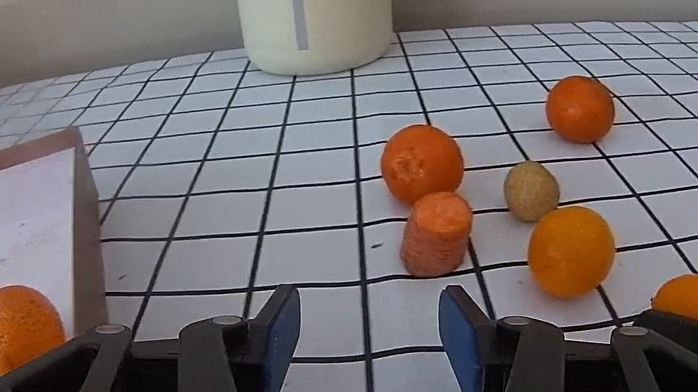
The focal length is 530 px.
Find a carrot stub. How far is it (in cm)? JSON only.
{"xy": [435, 238], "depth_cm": 20.1}
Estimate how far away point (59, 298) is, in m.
0.206
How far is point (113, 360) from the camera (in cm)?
8.0
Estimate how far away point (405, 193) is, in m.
0.243
